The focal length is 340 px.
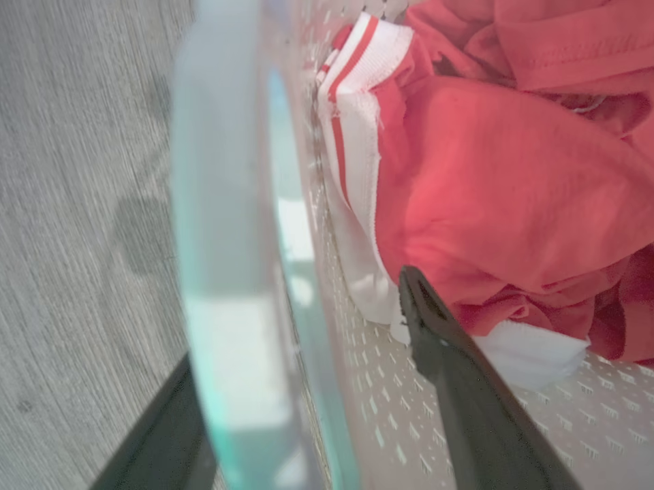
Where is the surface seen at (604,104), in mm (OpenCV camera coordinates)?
(119, -60, 131)

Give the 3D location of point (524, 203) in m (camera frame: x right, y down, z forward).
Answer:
(0.085, -0.018, 0.138)

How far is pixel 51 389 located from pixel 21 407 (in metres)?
0.029

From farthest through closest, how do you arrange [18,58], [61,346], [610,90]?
[61,346], [18,58], [610,90]

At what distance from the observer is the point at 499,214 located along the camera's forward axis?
0.138 metres

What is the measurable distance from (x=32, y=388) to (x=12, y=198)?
0.133 m

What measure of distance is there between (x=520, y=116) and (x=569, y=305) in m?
0.107

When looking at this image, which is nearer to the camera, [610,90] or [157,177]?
[610,90]

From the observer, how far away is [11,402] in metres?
0.235

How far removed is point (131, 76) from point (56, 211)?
0.310 feet

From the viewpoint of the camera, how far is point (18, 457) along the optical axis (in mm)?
248

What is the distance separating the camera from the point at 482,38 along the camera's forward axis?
13.0 centimetres

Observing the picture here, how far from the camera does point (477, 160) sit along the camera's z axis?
0.445 feet

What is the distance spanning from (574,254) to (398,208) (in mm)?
82

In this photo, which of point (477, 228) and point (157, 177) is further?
point (157, 177)

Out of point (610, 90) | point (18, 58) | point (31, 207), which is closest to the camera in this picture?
point (610, 90)

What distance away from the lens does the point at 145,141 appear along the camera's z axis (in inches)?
7.73

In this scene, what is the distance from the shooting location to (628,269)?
0.172 metres

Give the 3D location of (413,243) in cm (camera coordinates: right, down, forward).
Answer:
(3.6, 0.0, 13.8)

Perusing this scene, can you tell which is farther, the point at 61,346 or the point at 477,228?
the point at 61,346

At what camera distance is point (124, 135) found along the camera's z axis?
195mm

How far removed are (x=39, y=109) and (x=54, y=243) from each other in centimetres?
8.0

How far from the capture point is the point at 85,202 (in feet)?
0.668
